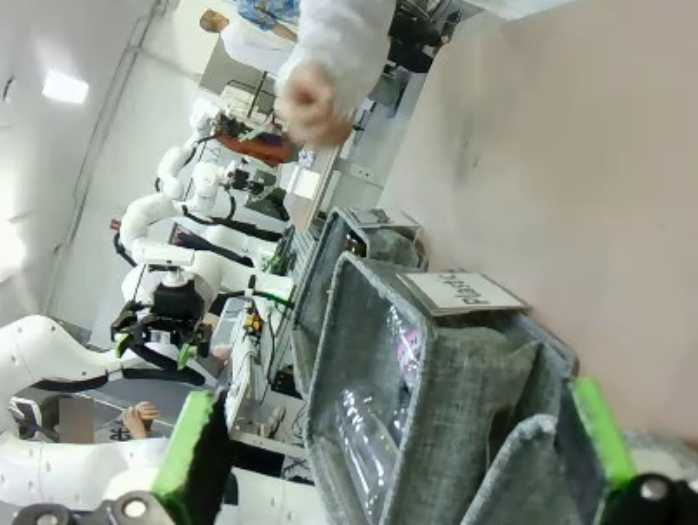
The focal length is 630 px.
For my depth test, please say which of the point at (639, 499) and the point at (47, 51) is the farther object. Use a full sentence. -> In terms of distance to the camera, between the point at (639, 499) and the point at (47, 51) the larger belongs to the point at (47, 51).
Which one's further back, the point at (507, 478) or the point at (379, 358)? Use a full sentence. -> Out of the point at (507, 478) and the point at (379, 358), the one further from the camera is the point at (379, 358).
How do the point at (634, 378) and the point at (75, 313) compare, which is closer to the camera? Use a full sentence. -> For the point at (634, 378) versus the point at (75, 313), closer to the camera is the point at (634, 378).
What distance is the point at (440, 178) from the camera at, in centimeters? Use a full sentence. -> From the viewpoint of this photo, the point at (440, 178) is 80.7 cm away.
